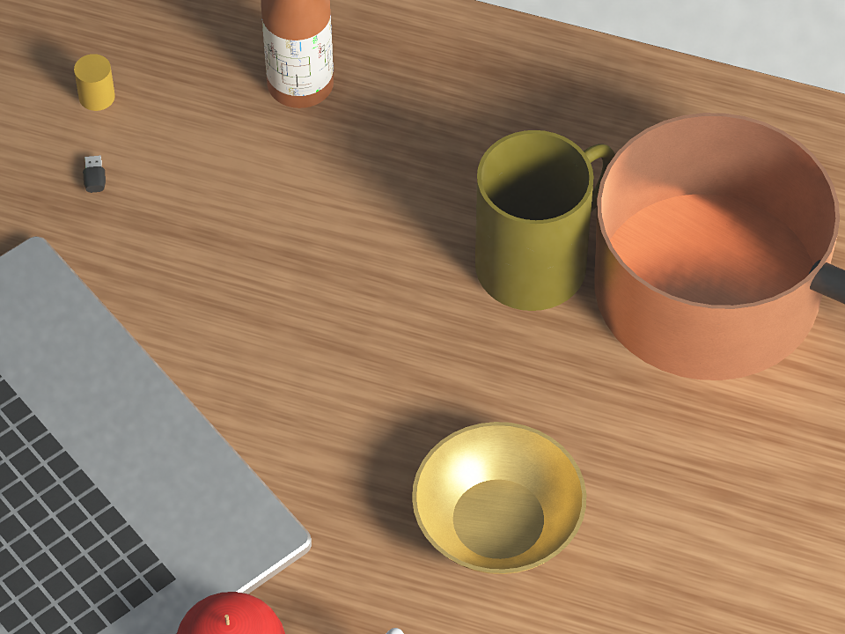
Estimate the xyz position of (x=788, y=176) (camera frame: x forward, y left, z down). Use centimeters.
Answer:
(203.9, -26.5, -10.2)

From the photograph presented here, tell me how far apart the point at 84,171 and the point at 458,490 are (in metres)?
0.390

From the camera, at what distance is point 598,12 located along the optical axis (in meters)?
3.393

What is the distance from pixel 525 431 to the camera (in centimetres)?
194.6

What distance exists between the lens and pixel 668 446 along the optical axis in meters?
1.978

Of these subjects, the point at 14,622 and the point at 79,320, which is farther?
the point at 79,320

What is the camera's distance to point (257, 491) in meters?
1.945

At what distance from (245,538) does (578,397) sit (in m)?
0.262

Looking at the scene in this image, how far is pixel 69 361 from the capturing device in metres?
2.005

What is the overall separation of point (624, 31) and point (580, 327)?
1.393 meters

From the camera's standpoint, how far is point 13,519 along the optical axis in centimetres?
193.2

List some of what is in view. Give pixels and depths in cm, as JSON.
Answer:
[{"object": "bowl", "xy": [499, 497], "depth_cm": 195.1}, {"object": "mug", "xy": [535, 192], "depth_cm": 205.4}]

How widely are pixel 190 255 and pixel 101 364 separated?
4.65 inches

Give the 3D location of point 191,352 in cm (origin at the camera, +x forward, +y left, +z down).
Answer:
(202.3, 16.6, 2.6)

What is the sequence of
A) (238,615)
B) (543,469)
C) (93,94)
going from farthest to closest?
(93,94) > (543,469) > (238,615)

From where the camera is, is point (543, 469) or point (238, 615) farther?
point (543, 469)

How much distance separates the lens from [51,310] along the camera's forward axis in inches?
79.89

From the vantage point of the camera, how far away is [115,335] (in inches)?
79.41
